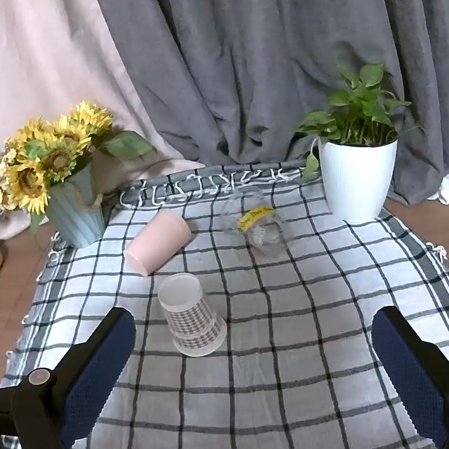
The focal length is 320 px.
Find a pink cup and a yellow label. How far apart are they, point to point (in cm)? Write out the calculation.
Pink cup: at (167, 232), depth ≈ 52.2 cm
Yellow label: at (255, 214), depth ≈ 50.6 cm
Difference across the image ≈ 15.2 cm
Depth difference = 52.2 - 50.6 = 1.6 cm
Total distance = sqrt(difference across the image^2 + depth difference^2) = sqrt(15.2^2 + 1.6^2) = 15.3 cm
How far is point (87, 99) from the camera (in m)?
0.57
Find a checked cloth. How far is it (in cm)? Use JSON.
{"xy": [293, 418], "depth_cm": 29.8}
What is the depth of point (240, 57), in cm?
55.6
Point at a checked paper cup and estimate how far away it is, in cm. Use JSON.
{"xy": [195, 325], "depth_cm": 35.6}
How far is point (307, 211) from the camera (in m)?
0.61
